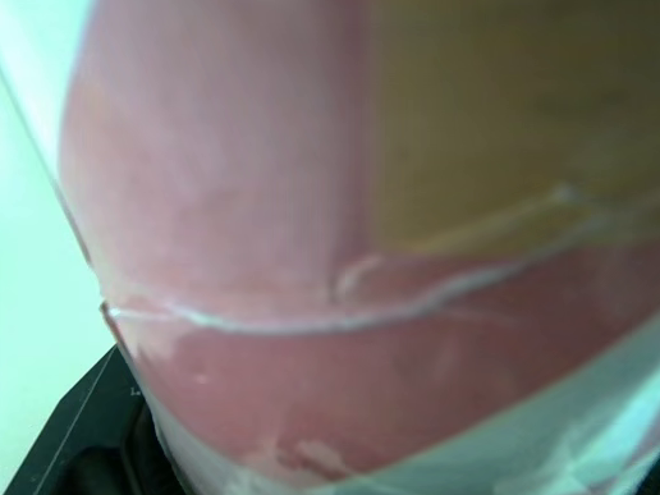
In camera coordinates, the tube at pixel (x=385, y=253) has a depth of 68 millimetres.
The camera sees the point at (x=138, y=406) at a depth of 64 millimetres.
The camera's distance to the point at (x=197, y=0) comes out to 67 millimetres.
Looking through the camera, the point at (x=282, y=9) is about 66 millimetres away.
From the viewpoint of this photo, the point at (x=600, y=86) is 73 millimetres away.
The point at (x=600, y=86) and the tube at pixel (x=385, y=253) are 42 millimetres apart.
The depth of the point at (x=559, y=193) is 72 millimetres.
